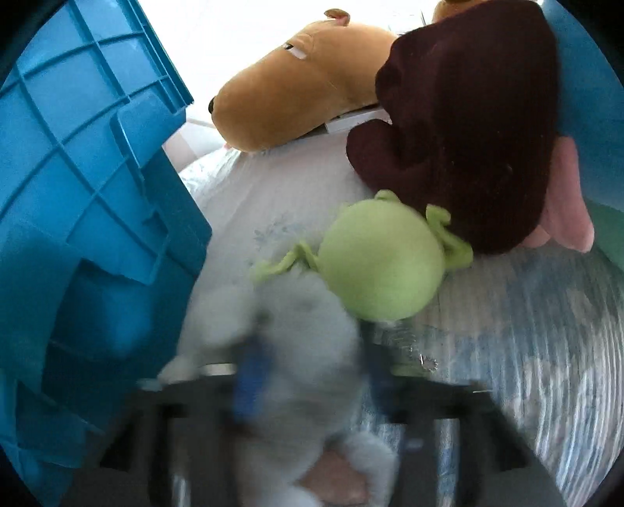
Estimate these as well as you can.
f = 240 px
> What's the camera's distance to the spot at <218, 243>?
26.8 cm
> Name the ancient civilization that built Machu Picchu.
The Inca
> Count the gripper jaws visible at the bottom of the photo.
Two jaws
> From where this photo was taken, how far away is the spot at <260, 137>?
32.9 cm
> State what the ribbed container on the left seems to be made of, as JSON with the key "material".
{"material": "plastic"}
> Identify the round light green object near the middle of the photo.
It is the head of a soft plush toy.
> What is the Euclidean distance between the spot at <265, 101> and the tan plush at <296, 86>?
5.1 cm
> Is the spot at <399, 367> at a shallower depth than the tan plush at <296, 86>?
yes
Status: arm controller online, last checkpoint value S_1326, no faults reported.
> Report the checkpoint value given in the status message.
S_1326
